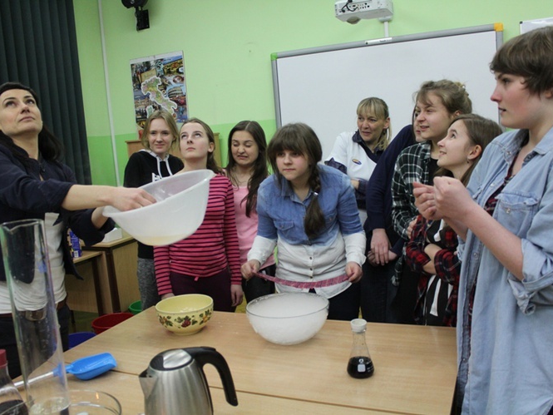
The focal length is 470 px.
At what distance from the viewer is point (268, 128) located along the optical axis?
13.2 feet

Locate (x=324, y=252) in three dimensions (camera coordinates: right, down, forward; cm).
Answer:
(19, 18, 188)

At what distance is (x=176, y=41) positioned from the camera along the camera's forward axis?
423 centimetres

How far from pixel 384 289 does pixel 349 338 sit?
2.95 feet

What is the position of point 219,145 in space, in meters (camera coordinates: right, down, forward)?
(-0.51, -0.56, 4.21)

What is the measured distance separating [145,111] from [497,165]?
3757 mm

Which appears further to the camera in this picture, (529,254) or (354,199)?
(354,199)

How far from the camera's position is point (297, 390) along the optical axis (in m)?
1.11

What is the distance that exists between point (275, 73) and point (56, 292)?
9.12ft

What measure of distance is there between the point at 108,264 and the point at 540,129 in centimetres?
291

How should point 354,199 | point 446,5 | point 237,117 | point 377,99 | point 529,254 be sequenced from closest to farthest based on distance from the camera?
point 529,254, point 354,199, point 377,99, point 446,5, point 237,117

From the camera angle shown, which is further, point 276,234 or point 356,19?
point 356,19

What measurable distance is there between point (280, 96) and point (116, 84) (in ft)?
5.56

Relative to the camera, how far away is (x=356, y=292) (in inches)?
77.6

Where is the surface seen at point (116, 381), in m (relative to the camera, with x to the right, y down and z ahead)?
(-0.41, 0.45, 1.20)

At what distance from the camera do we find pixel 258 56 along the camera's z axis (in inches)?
156

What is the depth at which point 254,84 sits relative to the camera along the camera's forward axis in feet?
13.2

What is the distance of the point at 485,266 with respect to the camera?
1.12m

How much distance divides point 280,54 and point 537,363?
10.8 feet

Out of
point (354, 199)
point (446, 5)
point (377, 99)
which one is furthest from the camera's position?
point (446, 5)

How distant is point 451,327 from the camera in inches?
56.3

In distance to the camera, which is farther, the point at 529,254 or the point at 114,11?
the point at 114,11

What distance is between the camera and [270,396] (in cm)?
109
